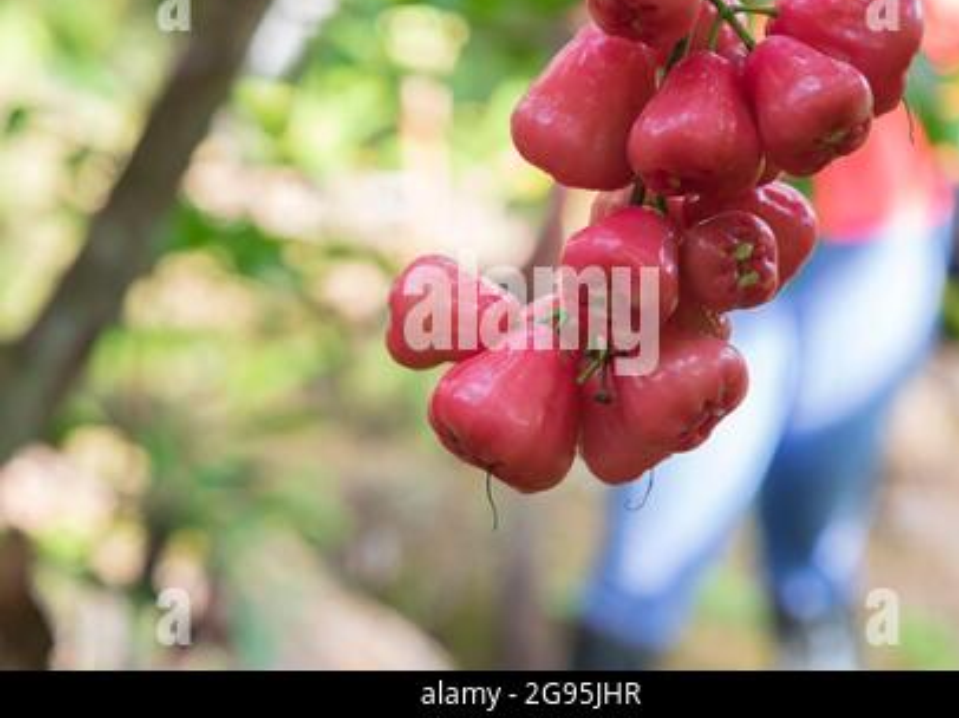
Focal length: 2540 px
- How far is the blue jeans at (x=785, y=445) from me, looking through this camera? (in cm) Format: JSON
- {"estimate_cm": 407}
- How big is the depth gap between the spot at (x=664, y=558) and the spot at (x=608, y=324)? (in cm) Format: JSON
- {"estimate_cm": 189}
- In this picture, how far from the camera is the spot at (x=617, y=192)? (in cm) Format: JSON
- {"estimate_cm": 204}
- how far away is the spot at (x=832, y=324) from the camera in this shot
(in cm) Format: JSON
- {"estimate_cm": 394}
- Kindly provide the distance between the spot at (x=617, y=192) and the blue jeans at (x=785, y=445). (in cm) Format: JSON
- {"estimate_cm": 207}
